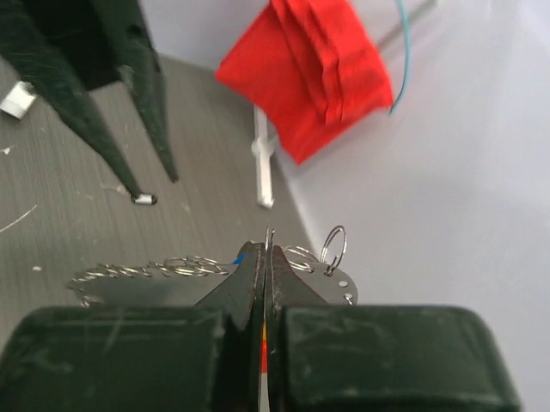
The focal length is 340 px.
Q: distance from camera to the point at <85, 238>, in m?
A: 0.510 m.
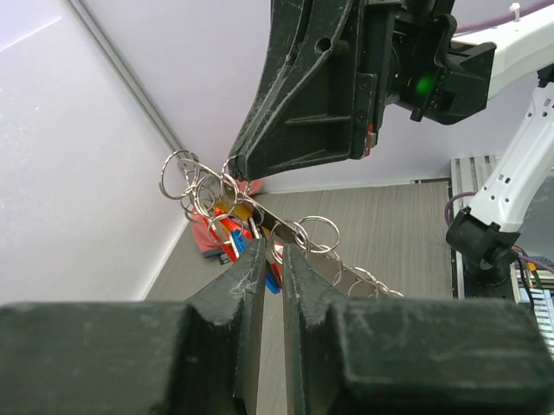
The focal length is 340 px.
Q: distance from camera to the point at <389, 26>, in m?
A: 0.187 m.
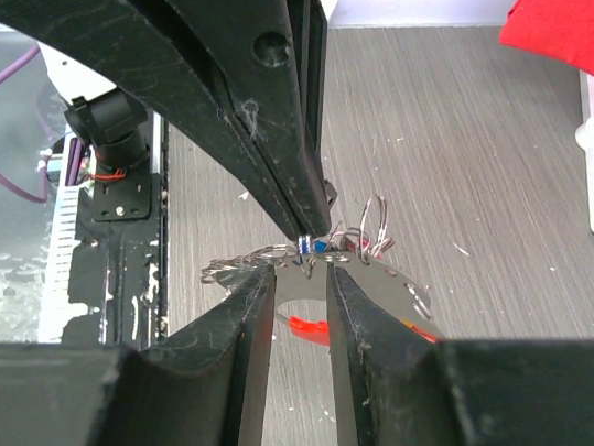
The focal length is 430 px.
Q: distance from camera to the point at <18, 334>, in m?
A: 0.473 m.
